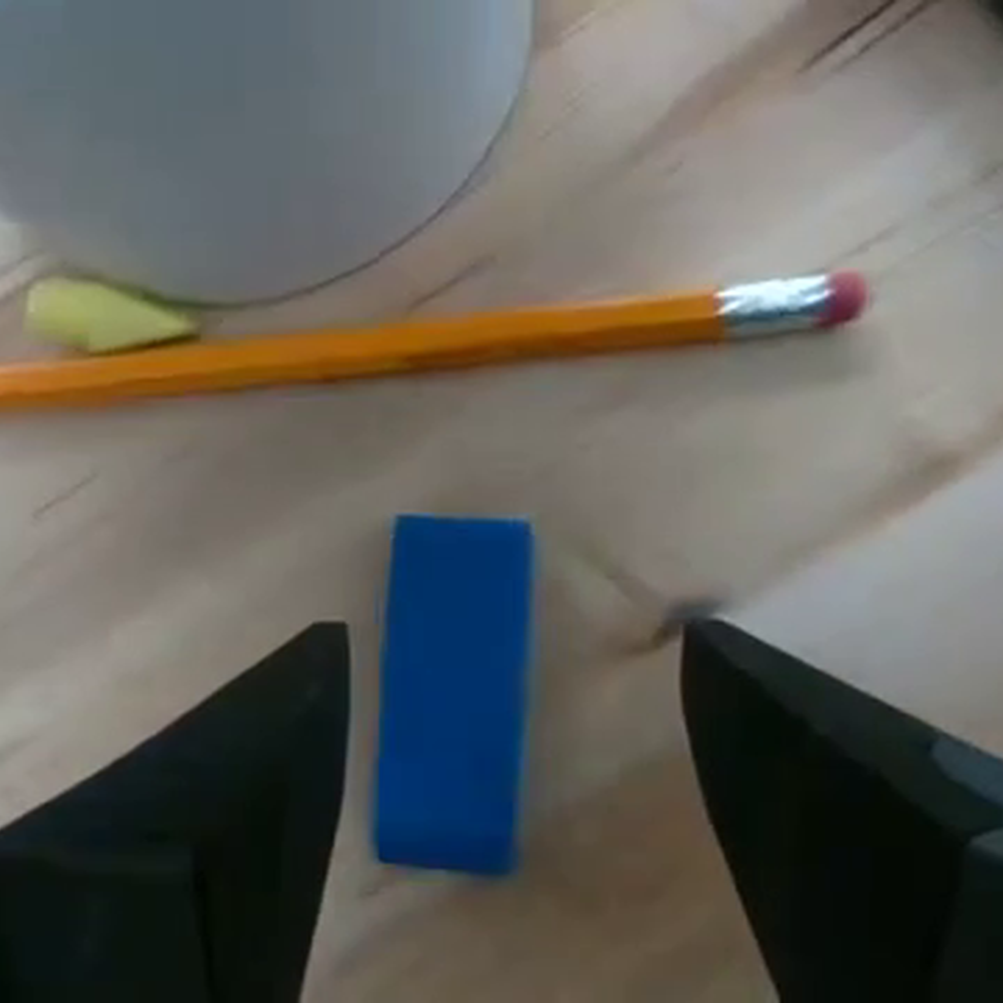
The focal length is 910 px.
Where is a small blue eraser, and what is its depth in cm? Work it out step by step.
Location: (458, 692)
Endpoints: (445, 869), (464, 516)
Span in pixels = √((464 - 445)² + (869 - 516)²) = 354 px
Real span ≈ 4.7 cm
Depth = focal length × real span / span in pixels = 910 × 4.7 / 354 = 12.1 cm
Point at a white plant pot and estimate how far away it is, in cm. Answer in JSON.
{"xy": [149, 112], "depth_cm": 9.1}
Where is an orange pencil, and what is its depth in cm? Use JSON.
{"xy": [285, 352], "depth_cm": 13.5}
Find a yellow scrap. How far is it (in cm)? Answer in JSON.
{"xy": [112, 316], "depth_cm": 14.0}
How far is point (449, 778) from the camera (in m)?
0.120
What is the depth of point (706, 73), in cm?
13.2
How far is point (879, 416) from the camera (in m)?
0.123
